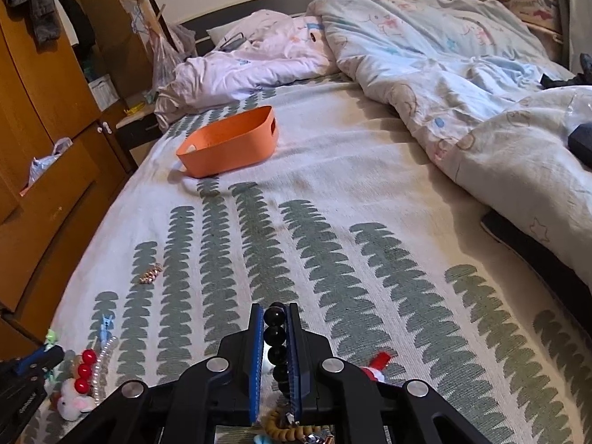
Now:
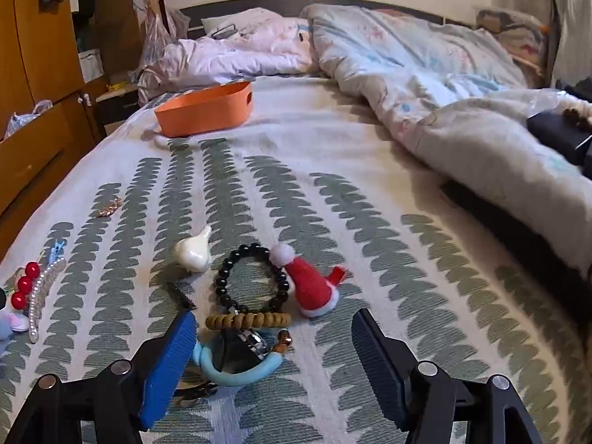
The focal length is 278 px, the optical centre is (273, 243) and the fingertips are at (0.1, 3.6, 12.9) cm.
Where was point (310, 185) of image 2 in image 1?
[352, 243]
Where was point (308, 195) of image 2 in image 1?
[350, 257]
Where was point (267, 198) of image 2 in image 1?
[310, 268]
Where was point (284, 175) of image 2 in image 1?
[324, 233]
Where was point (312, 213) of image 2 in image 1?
[356, 283]
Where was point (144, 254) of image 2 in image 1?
[195, 333]
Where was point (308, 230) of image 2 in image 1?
[354, 307]
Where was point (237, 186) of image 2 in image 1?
[277, 252]
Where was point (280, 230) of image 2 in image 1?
[326, 309]
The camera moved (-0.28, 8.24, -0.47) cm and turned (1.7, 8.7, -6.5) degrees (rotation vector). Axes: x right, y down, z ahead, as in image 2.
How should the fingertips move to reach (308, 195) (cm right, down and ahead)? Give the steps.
Match in image 1: (350, 257)
Lens distortion: small
Without the rotation = (350, 257) rotated by (-1.7, -8.7, 6.5) degrees = (304, 271)
Parallax in y = 271 - 195 = 76 px
Pixels from centre = 271 - 243 = 28 px
Depth = (focal length * move down - pixels from centre * move ahead) / parallax = (278 * 8.24 - 28 * (-0.47)) / 76 = (2290.72 - (-13.16)) / 76 = 2303.88 / 76 = 30.3 cm
Right of the camera = (x - centre x) * depth / focal length = (308 - 273) * 30.3 / 278 = 3.8 cm
Down from the camera = (y - centre y) * depth / focal length = (195 - 243) * 30.3 / 278 = -5.2 cm
From the fingertips = (right, down, depth) - fingertips = (3.8, -5.2, 30.3) - (0.1, 3.6, 12.9) = (3.7, -8.8, 17.4) cm
Would the fingertips close on that exact spot? no
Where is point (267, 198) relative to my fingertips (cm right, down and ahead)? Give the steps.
Match in image 1: (310, 268)
Lens distortion: small
Without the rotation = (310, 268) rotated by (-1.7, -8.7, 6.5) degrees = (264, 278)
Parallax in y = 278 - 198 = 80 px
Pixels from centre = 278 - 243 = 35 px
Depth = (focal length * move down - pixels from centre * move ahead) / parallax = (278 * 8.24 - 35 * (-0.47)) / 80 = (2290.72 - (-16.45)) / 80 = 2307.17 / 80 = 28.8 cm
Right of the camera = (x - centre x) * depth / focal length = (267 - 273) * 28.8 / 278 = -0.6 cm
Down from the camera = (y - centre y) * depth / focal length = (198 - 243) * 28.8 / 278 = -4.7 cm
From the fingertips = (right, down, depth) - fingertips = (-0.6, -4.7, 28.8) - (0.1, 3.6, 12.9) = (-0.7, -8.3, 15.9) cm
Would the fingertips close on that exact spot? no
